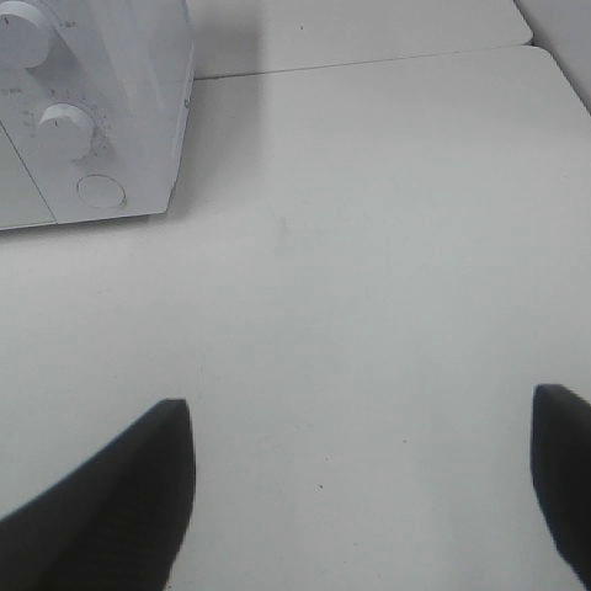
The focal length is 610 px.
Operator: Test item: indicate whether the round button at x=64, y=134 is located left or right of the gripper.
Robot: left
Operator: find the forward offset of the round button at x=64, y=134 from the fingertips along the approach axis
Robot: 36.1 cm
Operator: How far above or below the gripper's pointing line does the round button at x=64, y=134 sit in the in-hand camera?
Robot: 1.1 cm up
